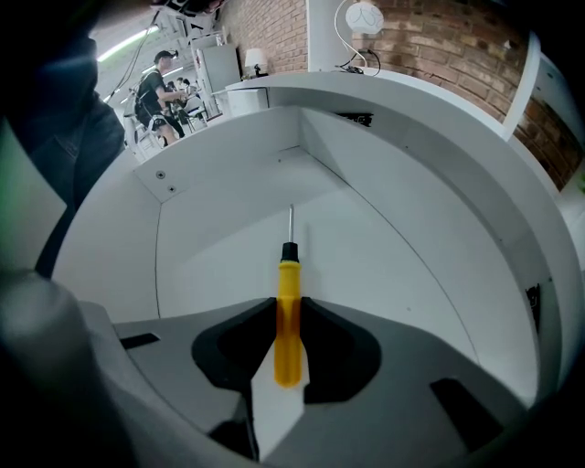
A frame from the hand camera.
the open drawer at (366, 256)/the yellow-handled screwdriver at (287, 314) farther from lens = open drawer
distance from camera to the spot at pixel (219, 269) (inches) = 5
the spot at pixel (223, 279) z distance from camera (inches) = 5
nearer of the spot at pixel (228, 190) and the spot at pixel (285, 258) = spot at pixel (285, 258)
